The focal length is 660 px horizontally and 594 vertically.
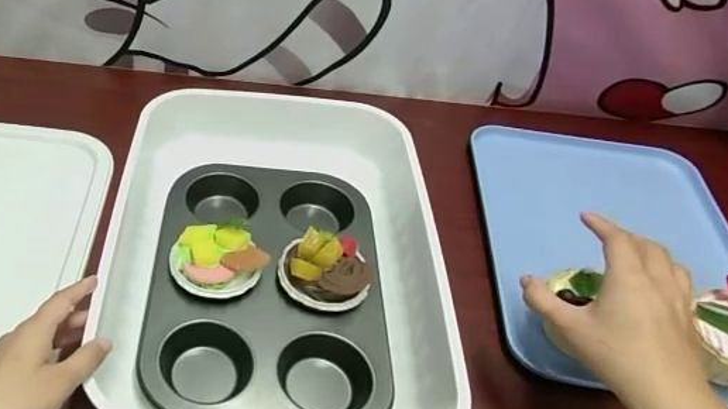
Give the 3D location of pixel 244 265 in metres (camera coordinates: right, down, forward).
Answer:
(-0.090, 0.052, 0.503)

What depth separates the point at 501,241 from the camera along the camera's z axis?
636mm

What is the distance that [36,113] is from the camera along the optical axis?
65.1cm

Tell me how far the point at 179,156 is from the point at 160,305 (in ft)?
0.58

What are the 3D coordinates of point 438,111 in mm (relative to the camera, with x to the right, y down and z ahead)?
(82, -117, 783)

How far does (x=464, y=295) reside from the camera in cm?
59.4

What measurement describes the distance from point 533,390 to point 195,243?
0.913 feet

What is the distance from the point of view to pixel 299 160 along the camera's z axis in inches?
25.19

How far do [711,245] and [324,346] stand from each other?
1.237 feet

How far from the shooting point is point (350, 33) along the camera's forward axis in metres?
0.71

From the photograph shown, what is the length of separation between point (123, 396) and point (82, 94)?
403 millimetres

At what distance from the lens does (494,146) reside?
72.5 centimetres

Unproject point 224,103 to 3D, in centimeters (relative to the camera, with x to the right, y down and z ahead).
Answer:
(-13.3, -10.9, 63.0)

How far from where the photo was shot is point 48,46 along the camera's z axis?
2.242ft

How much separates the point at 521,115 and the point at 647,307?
0.42 m

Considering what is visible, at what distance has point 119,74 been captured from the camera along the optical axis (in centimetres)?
73.5

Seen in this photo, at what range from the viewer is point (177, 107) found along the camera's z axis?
60.9 cm
